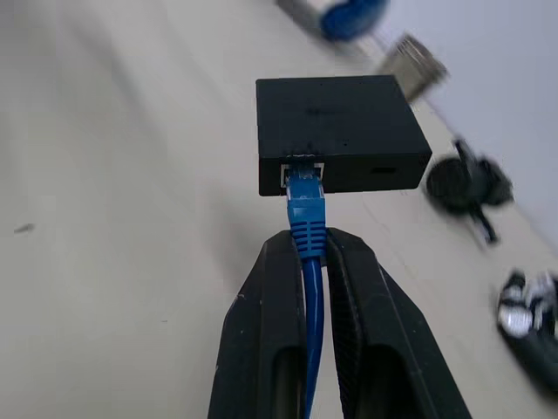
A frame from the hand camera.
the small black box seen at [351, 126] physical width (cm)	5
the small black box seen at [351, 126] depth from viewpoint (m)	0.11
